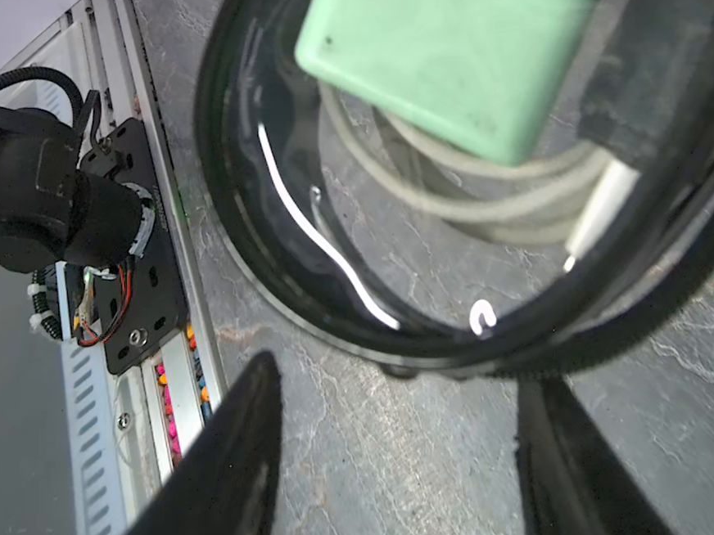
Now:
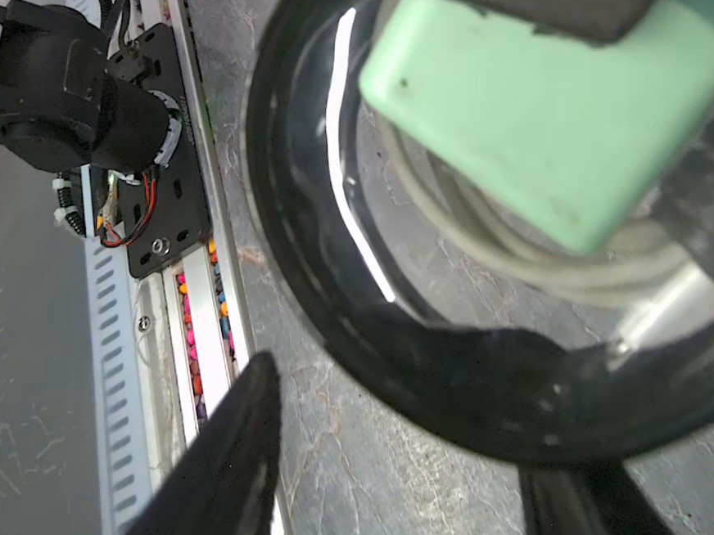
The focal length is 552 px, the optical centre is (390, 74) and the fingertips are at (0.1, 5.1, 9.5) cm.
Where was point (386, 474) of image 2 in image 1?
out of view
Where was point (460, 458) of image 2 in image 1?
[446, 508]
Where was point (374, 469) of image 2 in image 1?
out of view
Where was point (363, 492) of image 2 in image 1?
out of view
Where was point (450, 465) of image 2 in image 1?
[437, 518]
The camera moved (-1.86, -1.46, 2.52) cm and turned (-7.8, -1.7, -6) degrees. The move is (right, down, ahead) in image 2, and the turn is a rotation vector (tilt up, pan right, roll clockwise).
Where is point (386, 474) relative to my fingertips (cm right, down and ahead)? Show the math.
Match in image 1: out of view, so can't triangulate
Estimated depth ≈ 30.0 cm
Right of the camera ≈ -0.2 cm
Down from the camera ≈ 20.3 cm
From the fingertips = (right, down, depth) − fingertips = (-0.2, 20.3, 30.0) − (0.1, 5.1, 9.5) = (-0.3, 15.2, 20.5) cm
Would the fingertips close on that exact spot? no
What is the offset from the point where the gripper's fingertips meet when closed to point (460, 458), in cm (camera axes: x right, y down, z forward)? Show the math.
Match in image 1: (446, 508)
Lens distortion: small
Without the rotation = (446, 508) rotated by (7.8, 1.7, 6) degrees = (419, 402)
Shift in y = 402 − 458 = -56 px
Pixels from centre = 402 − 74 = 328 px
Depth = (focal length × move down − pixels from centre × move ahead) / shift = (552 × (-1.46) − 328 × 2.52) / (-56) = (-805.92 − 826.56) / (-56) = -1632.48 / (-56) = 29.2 cm
Right of the camera ≈ 3.7 cm
Down from the camera ≈ 19.1 cm
From the fingertips = (right, down, depth) − fingertips = (3.7, 19.1, 29.2) − (0.1, 5.1, 9.5) = (3.6, 14.0, 19.7) cm
Would the fingertips close on that exact spot? no
